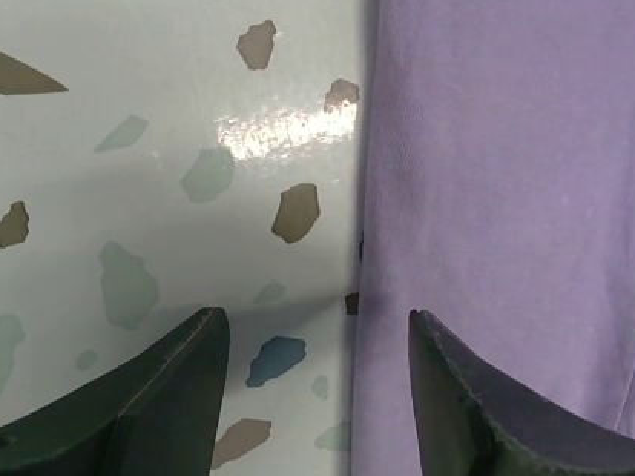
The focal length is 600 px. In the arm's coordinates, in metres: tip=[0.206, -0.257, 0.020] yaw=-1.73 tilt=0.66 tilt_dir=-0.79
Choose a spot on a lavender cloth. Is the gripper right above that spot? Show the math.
Lavender cloth: pixel (600, 191)
Where the gripper would land: (295, 298)
Gap right in the picture ≈ 0.109 m
Gap up in the picture ≈ 0.019 m
Picture right, in the arm's axes = (cos(yaw), sin(yaw)) = (cos(-1.73), sin(-1.73)) = (-0.159, -0.987)
Picture up, in the arm's axes = (-sin(yaw), cos(yaw)) = (0.987, -0.159)
Move = gap right × picture right + gap up × picture up = 0.109 × (-0.159, -0.987) + 0.019 × (0.987, -0.159) = (0.001, -0.111) m
Target = tip + move = (0.206, -0.257) + (0.001, -0.111) = (0.207, -0.368) m
Distance to move = √(0.001² + (-0.111)²) = 0.111 m
Lined up (within 0.02 m)? 0.111 ≥ 0.02, so no
